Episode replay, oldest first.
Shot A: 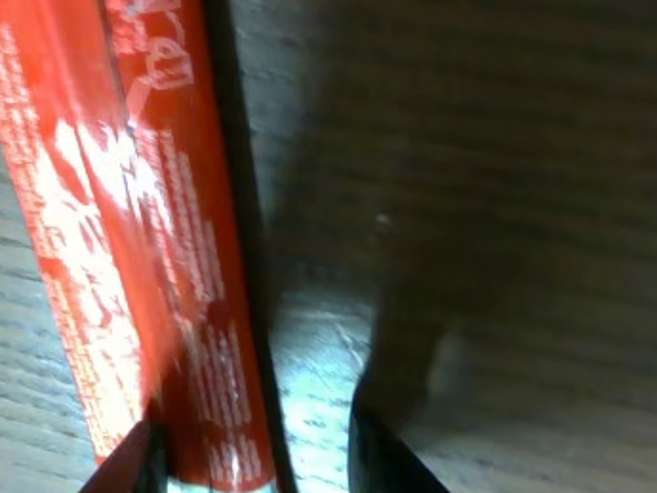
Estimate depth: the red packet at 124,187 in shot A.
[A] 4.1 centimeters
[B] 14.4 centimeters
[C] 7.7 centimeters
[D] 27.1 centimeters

C

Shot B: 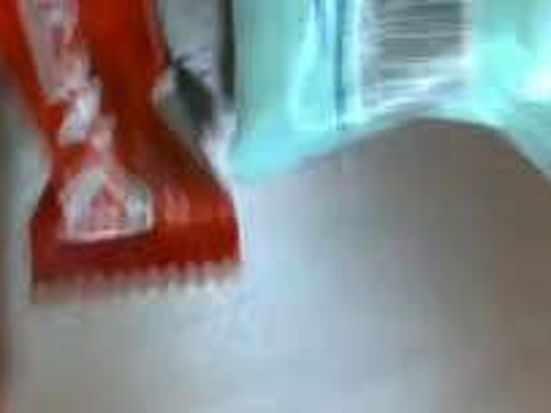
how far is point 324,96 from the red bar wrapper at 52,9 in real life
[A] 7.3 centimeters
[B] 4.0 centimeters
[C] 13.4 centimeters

B

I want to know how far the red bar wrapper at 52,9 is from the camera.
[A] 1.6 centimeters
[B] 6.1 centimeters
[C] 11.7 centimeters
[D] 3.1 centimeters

C

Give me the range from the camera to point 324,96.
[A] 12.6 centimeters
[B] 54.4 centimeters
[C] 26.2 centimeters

A

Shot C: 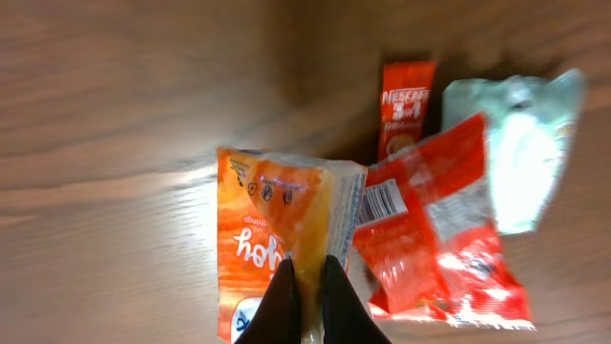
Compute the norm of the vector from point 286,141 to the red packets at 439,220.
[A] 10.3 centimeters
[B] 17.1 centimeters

A

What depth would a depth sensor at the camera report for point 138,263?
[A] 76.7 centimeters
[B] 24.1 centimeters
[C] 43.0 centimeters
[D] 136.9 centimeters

B

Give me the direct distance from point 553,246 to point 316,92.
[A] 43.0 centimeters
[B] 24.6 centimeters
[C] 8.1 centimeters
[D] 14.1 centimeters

B

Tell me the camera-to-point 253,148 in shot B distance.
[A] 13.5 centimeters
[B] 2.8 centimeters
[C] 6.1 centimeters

A

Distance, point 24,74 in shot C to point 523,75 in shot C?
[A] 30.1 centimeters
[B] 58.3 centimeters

A

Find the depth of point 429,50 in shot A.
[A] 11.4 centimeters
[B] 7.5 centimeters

B

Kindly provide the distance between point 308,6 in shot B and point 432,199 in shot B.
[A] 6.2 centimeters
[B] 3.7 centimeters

A

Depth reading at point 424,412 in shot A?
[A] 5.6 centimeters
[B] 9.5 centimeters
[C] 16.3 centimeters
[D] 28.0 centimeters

B

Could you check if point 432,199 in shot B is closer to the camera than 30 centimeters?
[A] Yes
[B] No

A

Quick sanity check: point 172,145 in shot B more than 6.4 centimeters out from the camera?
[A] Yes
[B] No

A

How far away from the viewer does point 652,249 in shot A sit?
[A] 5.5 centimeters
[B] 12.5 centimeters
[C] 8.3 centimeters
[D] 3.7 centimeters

C

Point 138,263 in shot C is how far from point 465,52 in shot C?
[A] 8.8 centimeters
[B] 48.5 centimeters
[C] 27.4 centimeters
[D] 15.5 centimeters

C

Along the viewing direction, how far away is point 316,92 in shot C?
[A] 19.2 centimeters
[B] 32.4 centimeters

A

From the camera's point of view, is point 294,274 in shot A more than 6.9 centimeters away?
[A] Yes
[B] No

A

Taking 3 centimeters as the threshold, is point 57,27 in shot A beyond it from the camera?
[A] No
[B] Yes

B

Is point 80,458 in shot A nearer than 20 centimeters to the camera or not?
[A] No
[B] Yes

B

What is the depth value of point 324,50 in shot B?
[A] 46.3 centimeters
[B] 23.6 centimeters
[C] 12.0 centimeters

C

